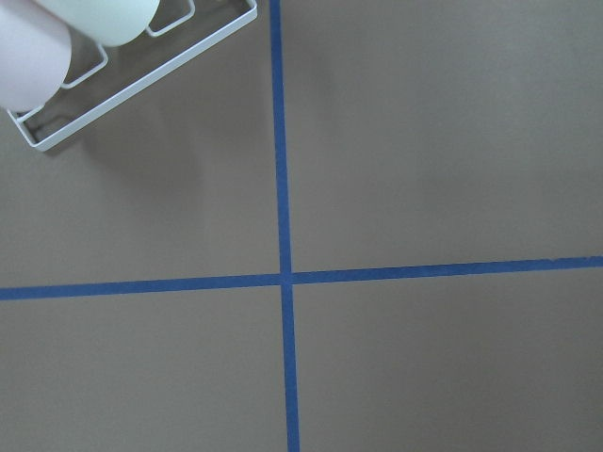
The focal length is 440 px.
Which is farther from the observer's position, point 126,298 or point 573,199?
point 573,199

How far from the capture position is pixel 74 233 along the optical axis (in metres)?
0.37

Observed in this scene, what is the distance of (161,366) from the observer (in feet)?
1.20

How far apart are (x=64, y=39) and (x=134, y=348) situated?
240 millimetres

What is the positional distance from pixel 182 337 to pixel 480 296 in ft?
0.85

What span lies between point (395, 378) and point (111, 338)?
0.24m

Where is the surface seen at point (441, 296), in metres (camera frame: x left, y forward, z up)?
(-0.121, 0.379, -0.059)

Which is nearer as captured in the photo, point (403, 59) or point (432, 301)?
point (432, 301)

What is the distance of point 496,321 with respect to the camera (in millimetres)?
378

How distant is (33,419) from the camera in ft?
1.17

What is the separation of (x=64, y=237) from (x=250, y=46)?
0.23 meters

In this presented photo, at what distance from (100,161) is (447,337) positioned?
1.103 feet

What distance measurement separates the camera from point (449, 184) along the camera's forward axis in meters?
0.39

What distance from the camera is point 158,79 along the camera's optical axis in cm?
39.2

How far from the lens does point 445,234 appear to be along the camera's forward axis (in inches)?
15.18

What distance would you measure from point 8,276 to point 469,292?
0.39 metres

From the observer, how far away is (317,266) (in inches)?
14.88

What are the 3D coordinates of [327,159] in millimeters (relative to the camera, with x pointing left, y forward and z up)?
(-23, 389, 61)

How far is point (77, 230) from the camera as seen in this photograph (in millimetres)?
374

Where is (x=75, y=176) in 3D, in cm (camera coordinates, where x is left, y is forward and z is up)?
(19.6, 37.9, 4.5)

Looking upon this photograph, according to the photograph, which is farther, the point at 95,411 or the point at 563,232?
the point at 563,232
